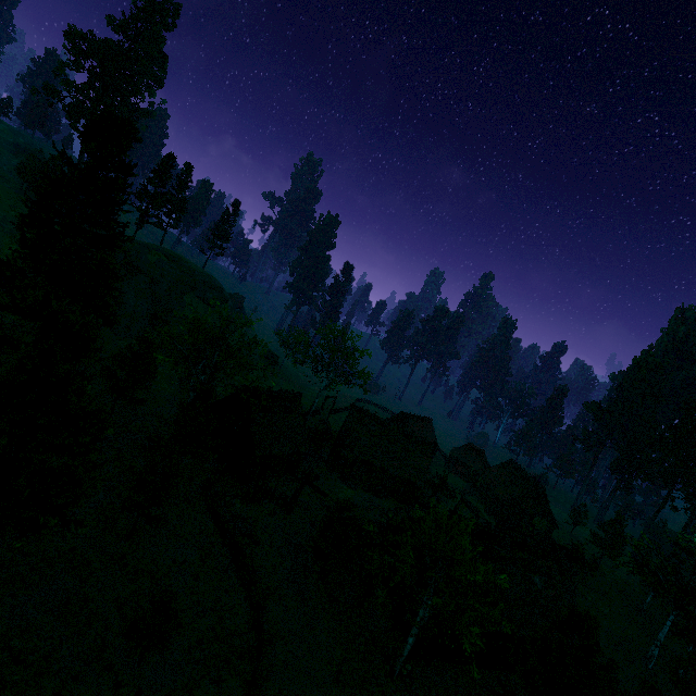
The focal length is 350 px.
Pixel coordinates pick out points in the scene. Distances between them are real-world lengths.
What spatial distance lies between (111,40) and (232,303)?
4949cm

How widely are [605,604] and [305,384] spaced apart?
59561 millimetres

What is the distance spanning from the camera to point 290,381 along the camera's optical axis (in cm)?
7356

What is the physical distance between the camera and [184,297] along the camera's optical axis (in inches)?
2515

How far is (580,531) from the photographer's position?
66.1m

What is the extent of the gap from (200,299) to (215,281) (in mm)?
5822

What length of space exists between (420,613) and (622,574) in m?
52.4

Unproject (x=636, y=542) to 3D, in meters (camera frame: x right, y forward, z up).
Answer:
(30.21, 36.41, -20.31)

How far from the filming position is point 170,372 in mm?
47875

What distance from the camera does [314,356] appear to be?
4903 centimetres

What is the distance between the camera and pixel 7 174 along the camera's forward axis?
69562 mm

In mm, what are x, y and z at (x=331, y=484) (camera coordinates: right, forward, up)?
(-1954, 40344, -15822)

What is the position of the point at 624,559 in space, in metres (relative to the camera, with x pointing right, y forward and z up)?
(48.02, 60.38, -36.70)

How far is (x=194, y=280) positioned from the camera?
64.9 metres

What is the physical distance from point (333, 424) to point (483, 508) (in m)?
28.0

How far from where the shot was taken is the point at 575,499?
74312 millimetres

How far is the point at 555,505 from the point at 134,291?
295 ft

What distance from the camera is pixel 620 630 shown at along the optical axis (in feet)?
124
